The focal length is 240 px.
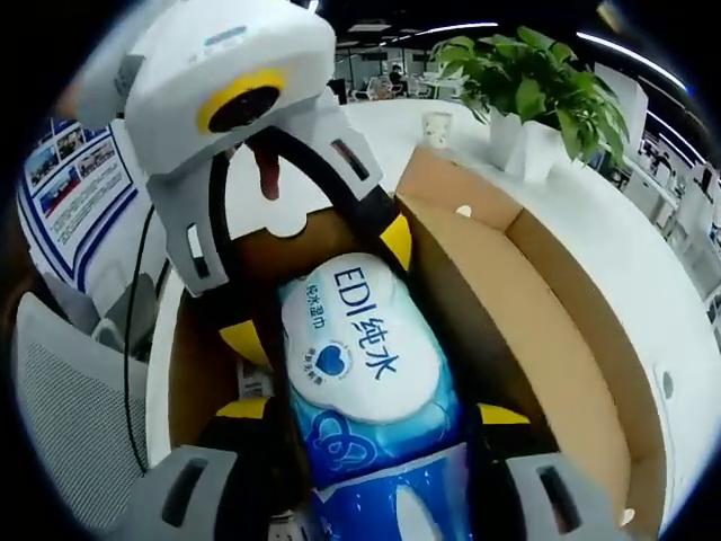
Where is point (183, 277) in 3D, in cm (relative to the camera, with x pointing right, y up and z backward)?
(-9.1, 0.6, -8.8)

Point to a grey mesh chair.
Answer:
(68, 406)

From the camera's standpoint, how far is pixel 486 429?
6.9 cm

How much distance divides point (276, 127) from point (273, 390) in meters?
0.150

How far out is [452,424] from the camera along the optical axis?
9.8 cm

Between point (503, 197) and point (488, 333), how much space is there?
6.57 inches

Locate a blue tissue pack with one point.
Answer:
(388, 508)

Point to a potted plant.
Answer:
[530, 79]

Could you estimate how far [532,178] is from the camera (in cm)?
34.9

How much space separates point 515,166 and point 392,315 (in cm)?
42.2

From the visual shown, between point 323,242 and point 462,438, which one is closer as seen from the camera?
point 462,438

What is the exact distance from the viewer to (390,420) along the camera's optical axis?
94 mm

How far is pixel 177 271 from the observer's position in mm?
86

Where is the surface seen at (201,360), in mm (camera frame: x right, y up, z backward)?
(-101, -42, -111)

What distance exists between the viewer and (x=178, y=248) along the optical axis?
8.3 cm

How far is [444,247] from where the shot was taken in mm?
121

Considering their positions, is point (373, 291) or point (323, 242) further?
point (323, 242)

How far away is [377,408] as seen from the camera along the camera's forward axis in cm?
9.6

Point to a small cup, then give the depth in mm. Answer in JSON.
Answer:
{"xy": [438, 125], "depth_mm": 399}

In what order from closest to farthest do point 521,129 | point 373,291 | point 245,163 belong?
point 373,291 → point 521,129 → point 245,163
